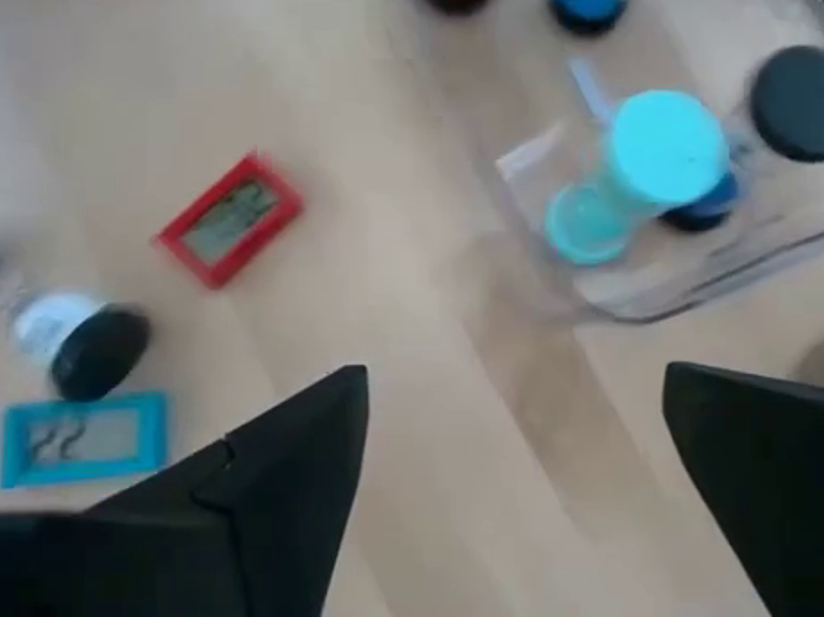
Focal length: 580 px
Moving the red timer near [215, 235] over to the small hourglass timer near [81, 337] requires a horizontal shift in the frame to the left.
Vertical direction in the photo, the red timer near [215, 235] to the small hourglass timer near [81, 337]: down.
